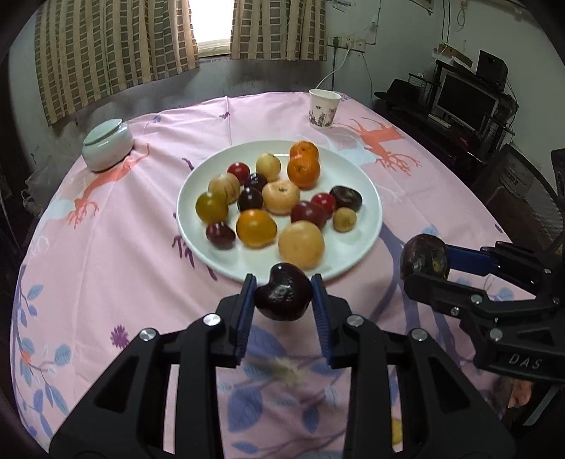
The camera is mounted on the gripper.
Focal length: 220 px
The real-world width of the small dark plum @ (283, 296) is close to 2.6 cm.
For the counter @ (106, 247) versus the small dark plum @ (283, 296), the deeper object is the counter.
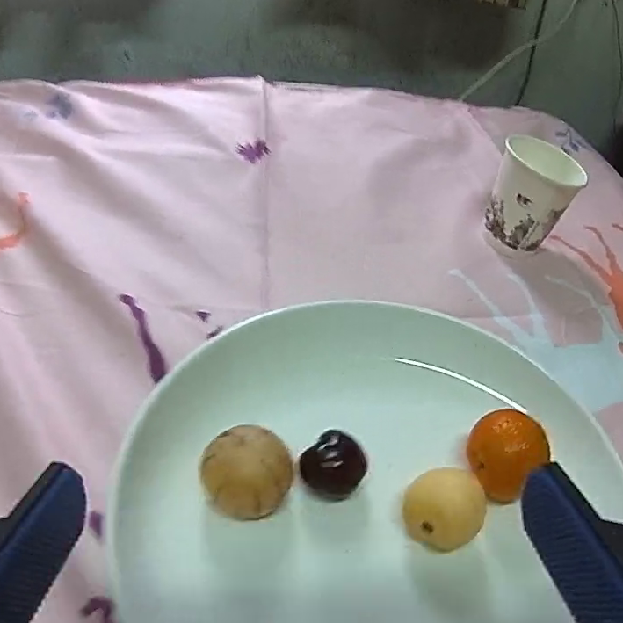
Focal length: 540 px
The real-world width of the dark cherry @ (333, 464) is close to 3.1 cm.
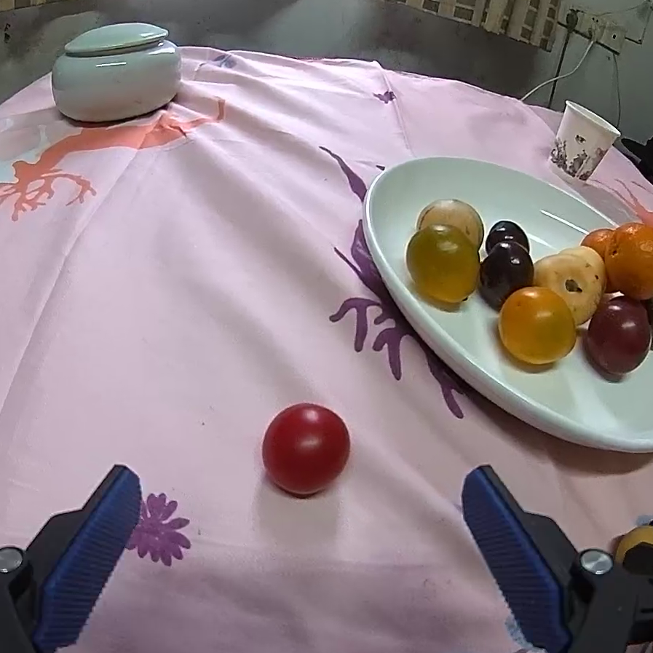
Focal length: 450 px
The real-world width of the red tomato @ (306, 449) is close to 3.1 cm.
